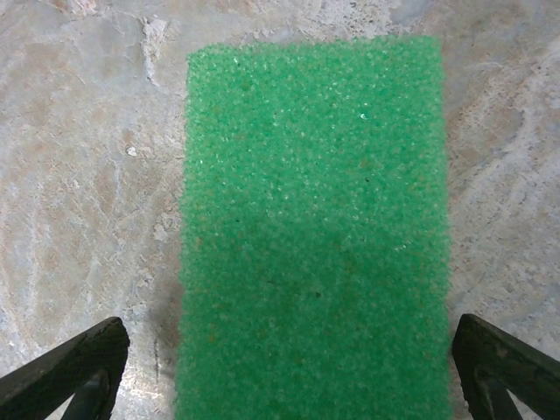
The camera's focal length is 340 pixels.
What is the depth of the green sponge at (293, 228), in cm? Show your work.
Actual size ≈ 8.0 cm
Edges: (185, 228), (447, 228)
Size in the image = 447 - 185 = 262 px
Depth = focal length * actual size / size in the image = 340 * 8.0 / 262 = 10.4 cm
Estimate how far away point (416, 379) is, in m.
0.097
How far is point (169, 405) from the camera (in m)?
0.105
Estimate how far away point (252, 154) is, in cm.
10.8
